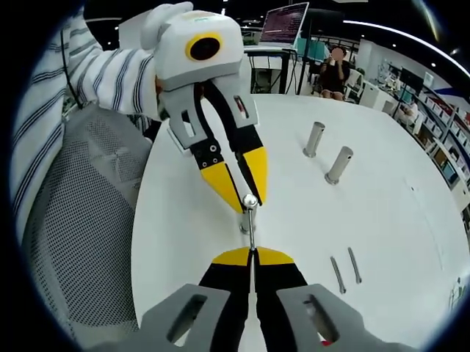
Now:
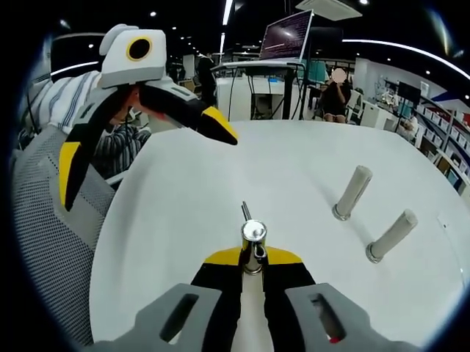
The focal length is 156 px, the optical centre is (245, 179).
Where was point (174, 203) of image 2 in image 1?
hidden
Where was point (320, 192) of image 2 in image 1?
[296, 141]
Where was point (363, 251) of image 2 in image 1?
[322, 175]
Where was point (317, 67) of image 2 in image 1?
[317, 46]
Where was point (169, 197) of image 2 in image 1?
hidden
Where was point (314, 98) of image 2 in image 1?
[313, 74]
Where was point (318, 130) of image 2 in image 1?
[305, 103]
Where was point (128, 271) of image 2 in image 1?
[174, 184]
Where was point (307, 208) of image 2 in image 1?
[286, 148]
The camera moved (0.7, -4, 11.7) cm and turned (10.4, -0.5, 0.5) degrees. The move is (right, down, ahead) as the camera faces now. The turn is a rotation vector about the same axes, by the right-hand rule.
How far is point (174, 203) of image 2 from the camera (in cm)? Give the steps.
Match in image 1: hidden, so can't triangulate
Estimated depth ≈ 16.9 cm
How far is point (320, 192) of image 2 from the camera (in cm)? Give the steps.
Match in image 1: (296, 141)
Lens distortion: too large to triangulate
Estimated depth ≈ 18.6 cm
